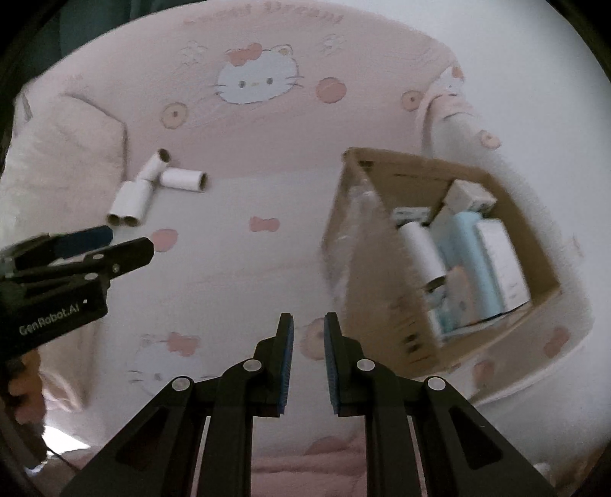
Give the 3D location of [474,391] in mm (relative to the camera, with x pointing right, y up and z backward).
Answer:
(290, -230, -274)

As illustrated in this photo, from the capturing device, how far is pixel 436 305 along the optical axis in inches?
11.99

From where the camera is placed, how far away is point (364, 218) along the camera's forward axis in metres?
0.224

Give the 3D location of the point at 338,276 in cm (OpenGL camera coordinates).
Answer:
(4.4, -2.5, -31.0)

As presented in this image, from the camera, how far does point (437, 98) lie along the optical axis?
14.22 inches

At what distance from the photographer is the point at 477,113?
0.339m

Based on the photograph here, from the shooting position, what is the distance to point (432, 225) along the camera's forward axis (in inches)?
14.50

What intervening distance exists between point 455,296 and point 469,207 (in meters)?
0.137

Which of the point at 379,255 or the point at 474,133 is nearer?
the point at 379,255

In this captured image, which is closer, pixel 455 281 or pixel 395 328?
pixel 395 328

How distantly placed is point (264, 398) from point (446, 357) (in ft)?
0.412

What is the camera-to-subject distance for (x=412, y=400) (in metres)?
0.065

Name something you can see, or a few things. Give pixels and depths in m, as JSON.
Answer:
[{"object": "white paper roll", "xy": [422, 249], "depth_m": 0.321}, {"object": "small white carton", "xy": [468, 197], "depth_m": 0.285}, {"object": "pale blue packet", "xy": [468, 252], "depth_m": 0.269}, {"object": "white notepad", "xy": [500, 252], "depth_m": 0.251}, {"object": "rolled white-and-pink bolster", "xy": [470, 126], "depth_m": 0.359}, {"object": "open box", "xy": [386, 245], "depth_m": 0.190}]

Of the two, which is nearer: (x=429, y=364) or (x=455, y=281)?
(x=429, y=364)

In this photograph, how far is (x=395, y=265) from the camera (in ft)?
0.582

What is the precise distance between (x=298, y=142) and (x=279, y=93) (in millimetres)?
119

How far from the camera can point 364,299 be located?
0.235 m

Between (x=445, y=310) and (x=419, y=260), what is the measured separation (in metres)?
0.084
